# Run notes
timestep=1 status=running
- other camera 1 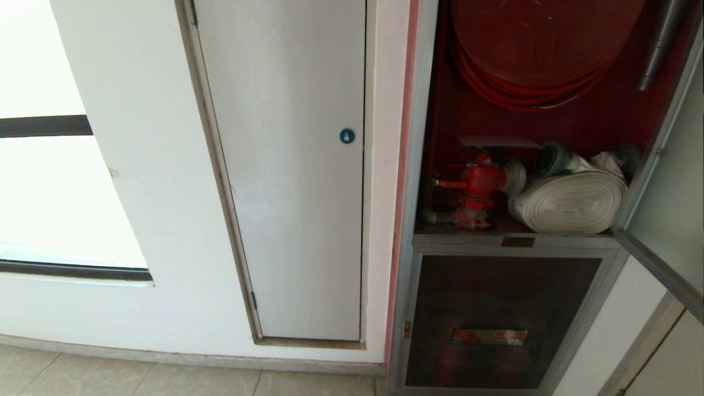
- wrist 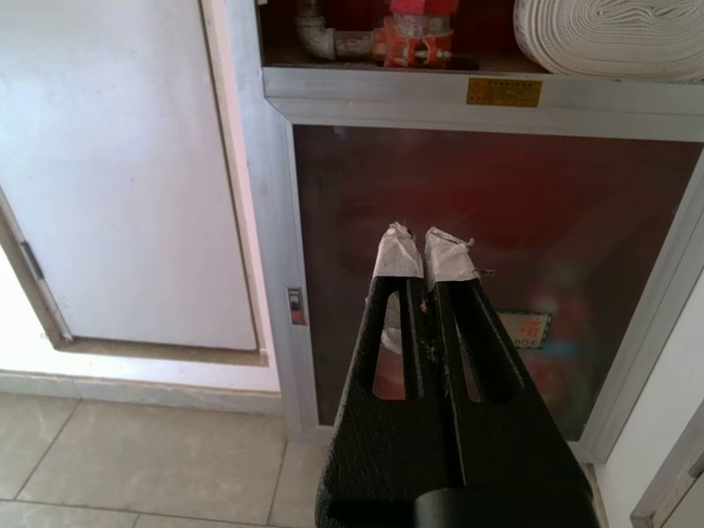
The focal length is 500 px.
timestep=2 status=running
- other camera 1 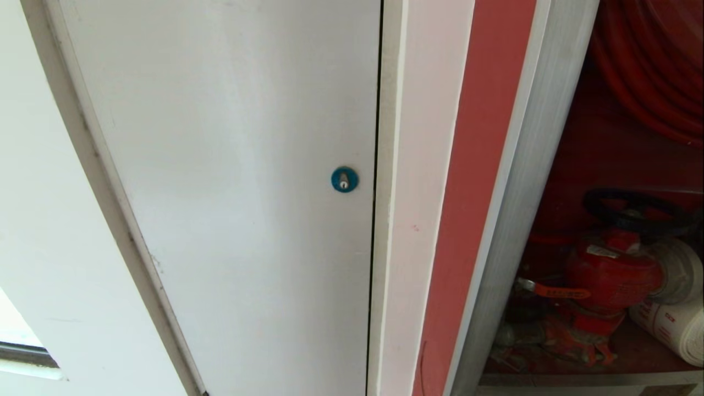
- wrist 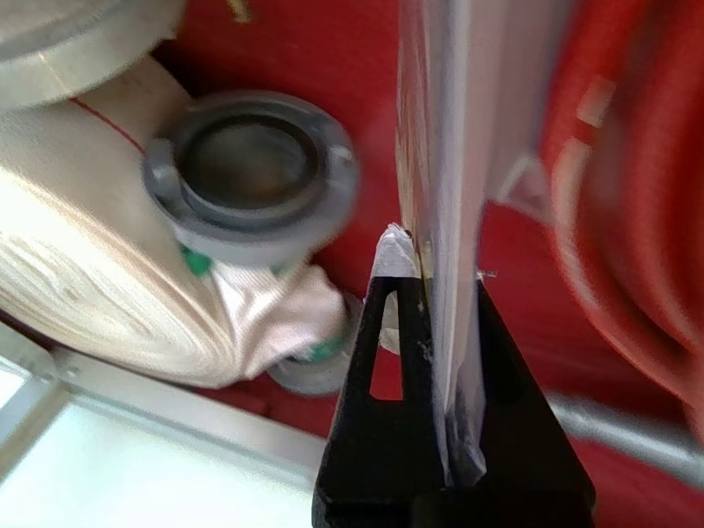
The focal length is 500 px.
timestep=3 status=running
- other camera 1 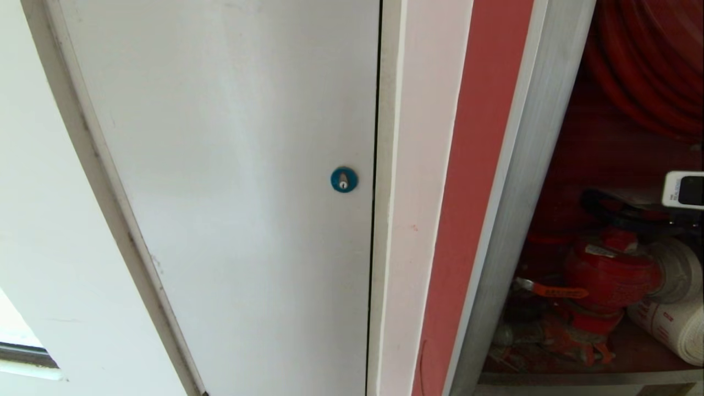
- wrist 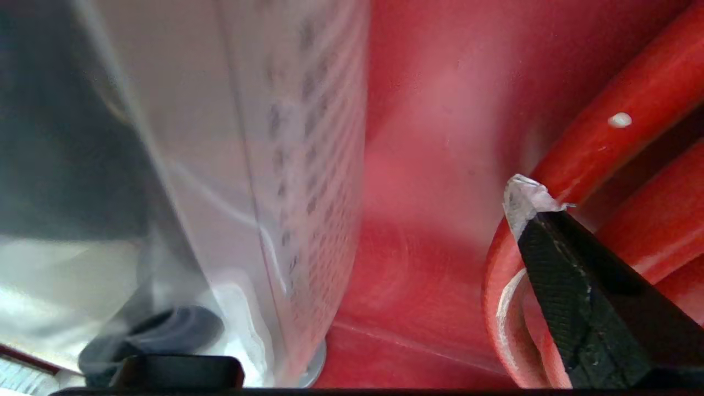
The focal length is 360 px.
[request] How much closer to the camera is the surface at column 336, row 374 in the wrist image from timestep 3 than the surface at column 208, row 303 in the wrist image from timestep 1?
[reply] 831 mm
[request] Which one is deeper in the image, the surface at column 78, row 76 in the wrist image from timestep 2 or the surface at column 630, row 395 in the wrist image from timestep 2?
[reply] the surface at column 630, row 395 in the wrist image from timestep 2
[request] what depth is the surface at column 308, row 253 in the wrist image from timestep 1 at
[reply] ~834 mm
